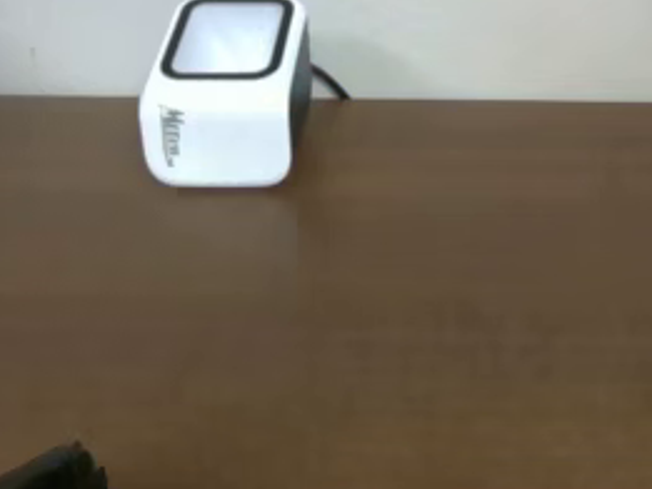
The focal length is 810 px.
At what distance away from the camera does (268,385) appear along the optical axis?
0.367 meters

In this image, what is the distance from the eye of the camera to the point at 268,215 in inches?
19.37

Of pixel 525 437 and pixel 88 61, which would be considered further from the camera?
pixel 88 61

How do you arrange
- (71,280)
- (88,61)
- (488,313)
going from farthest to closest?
(88,61)
(71,280)
(488,313)

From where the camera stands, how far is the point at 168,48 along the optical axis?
53.6cm

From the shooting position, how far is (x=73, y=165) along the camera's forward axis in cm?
56.9

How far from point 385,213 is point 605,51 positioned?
0.746 ft

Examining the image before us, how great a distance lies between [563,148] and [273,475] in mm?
314

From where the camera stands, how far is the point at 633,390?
1.100 ft

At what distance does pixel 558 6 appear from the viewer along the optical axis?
55.8cm

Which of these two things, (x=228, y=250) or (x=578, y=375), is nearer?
(x=578, y=375)

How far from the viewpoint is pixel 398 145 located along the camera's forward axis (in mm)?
556

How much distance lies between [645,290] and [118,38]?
1.447 ft

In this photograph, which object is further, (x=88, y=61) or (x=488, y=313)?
(x=88, y=61)

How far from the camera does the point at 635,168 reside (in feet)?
1.636

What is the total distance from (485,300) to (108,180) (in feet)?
0.879

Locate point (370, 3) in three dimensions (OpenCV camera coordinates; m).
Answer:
(0.034, -0.176, 0.587)

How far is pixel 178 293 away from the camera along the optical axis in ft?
1.424

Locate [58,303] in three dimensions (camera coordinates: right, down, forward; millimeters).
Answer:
(-129, 28, 439)

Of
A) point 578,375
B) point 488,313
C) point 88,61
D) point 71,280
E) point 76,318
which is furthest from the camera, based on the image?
point 88,61

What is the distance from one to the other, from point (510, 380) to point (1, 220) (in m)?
0.320

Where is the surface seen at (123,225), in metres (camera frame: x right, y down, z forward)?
(-0.113, -0.012, 0.499)

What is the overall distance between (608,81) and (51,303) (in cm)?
40.3
